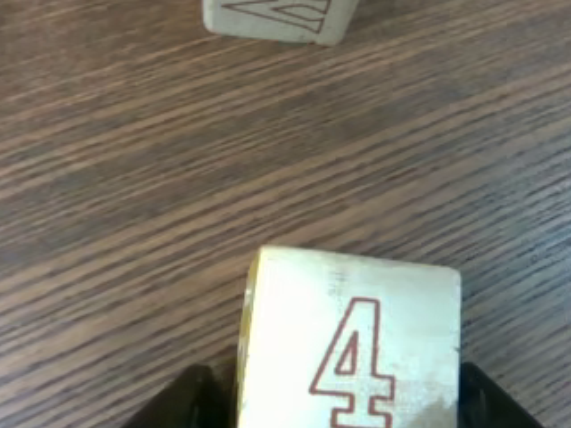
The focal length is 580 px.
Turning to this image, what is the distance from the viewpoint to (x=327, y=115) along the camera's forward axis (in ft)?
0.402

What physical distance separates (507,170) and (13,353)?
104 mm

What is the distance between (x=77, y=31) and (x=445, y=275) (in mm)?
88

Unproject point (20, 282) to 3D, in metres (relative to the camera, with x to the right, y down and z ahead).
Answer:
(-0.047, 0.012, 0.108)

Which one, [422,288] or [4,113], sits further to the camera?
[4,113]

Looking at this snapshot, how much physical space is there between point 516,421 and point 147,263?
70mm

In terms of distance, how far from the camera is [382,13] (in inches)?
5.13

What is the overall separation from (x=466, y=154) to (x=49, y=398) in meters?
0.094

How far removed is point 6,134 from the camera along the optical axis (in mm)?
114

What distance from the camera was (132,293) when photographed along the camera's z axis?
0.360ft

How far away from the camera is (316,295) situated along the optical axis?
8.3 centimetres

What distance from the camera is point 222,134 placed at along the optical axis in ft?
0.390

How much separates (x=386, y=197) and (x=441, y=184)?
0.013m

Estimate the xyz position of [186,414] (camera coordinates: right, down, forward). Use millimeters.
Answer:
(-13, 27, 80)

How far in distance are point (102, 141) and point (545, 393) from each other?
0.101 m

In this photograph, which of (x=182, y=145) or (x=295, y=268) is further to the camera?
(x=182, y=145)

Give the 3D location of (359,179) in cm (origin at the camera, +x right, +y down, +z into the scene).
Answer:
(1.6, -0.7, 12.0)

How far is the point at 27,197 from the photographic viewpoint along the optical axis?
0.112 m

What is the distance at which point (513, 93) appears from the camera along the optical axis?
129 millimetres

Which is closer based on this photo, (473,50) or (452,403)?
(452,403)

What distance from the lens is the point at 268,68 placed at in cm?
12.4
